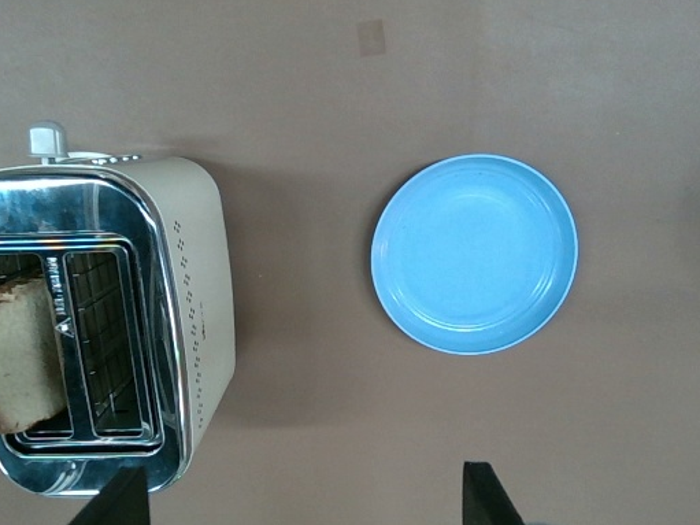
Prompt: Along the gripper's pointing direction, how far is the fingertip plane from the toaster? No need to be exact.
Response: 19 centimetres

Prompt: How far would my fingertips travel in a straight line to get to the blue plate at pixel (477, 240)? No need to be exact.
Response: 40 centimetres

Prompt: For the hand to aim right at the toaster, up or down according to its camera?
Response: Up

Prompt: how much do we shift the wrist sideways to center the fingers on the toaster
No need to be exact.
Response: 14 centimetres to the left

